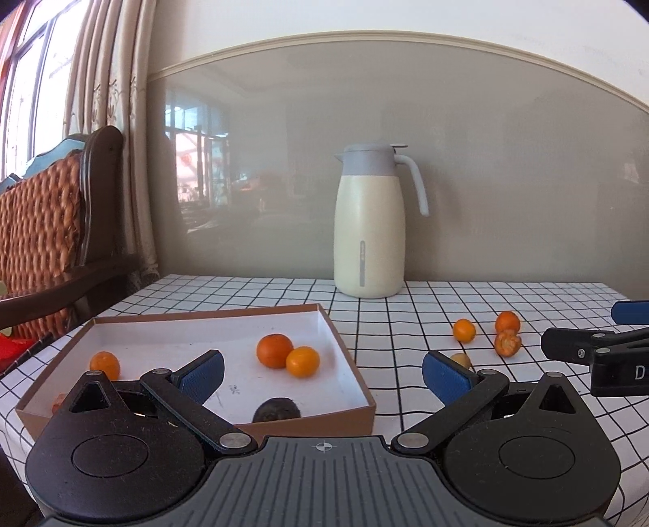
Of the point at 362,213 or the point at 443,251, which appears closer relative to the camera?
the point at 362,213

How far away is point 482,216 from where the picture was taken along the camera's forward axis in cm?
60.0

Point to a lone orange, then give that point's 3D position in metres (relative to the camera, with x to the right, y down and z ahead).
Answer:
[104, 365], at (-0.248, 0.097, 0.268)

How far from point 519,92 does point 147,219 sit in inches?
38.48

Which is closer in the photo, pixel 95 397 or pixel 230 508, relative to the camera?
pixel 230 508

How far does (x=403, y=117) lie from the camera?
0.567m

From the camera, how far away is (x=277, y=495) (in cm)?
4.4

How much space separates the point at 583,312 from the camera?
0.419m

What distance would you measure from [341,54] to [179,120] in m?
0.425

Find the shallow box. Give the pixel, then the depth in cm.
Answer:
[349,361], 27.8 cm

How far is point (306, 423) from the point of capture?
0.661ft

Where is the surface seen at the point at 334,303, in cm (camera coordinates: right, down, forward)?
(1.9, 4.1, 52.7)

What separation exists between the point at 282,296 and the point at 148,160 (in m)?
0.540

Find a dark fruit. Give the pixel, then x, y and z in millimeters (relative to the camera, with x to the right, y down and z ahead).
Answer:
(276, 410), at (-38, 105, 227)

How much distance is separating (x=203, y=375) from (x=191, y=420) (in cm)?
4.7

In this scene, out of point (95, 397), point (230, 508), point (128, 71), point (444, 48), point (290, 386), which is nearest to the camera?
point (230, 508)

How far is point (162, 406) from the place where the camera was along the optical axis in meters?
0.072

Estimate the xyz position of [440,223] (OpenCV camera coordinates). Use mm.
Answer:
(253, -122, 620)

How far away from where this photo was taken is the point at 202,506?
0.039m

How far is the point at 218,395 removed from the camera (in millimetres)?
286
